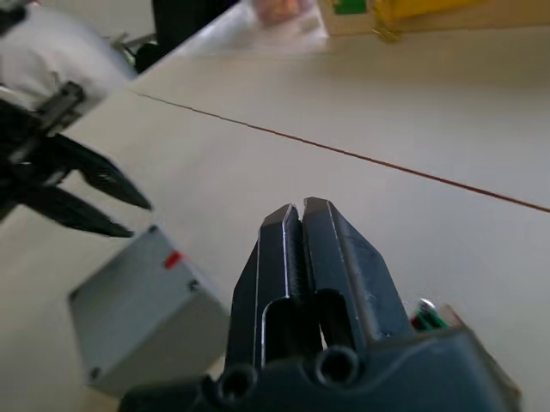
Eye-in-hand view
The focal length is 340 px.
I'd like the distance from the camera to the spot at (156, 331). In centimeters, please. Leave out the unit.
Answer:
16.3
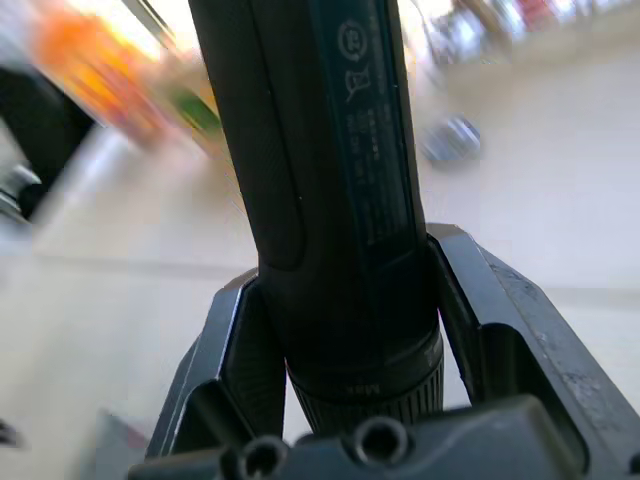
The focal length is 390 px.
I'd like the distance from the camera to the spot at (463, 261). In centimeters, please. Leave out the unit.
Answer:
6.7
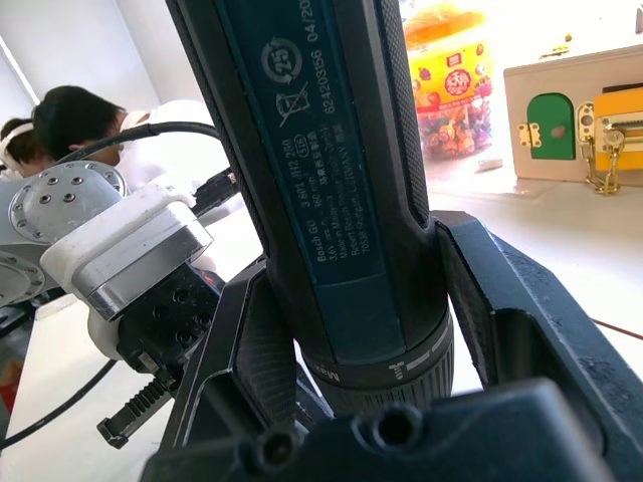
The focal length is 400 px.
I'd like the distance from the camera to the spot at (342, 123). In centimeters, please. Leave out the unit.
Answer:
6.0
